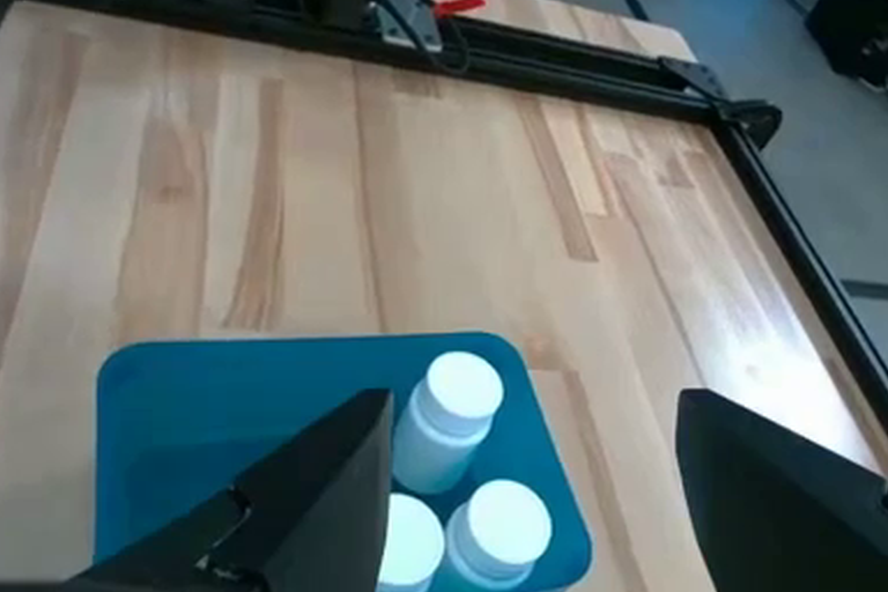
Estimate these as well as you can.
<question>What up/down adjustment of the end effector, in its own frame, centers it on the white bottle at (x=442, y=431) (inches)?</question>
<answer>Down: 4.5 inches.</answer>
<question>How far apart are the jaw tips and the teal basket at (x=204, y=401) (inches)?</question>
<answer>10.4 inches.</answer>
<question>Work out how far left or right the white bottle at (x=442, y=431) is from the claw. Report lengths in inches.</question>
<answer>Left: 1.1 inches.</answer>
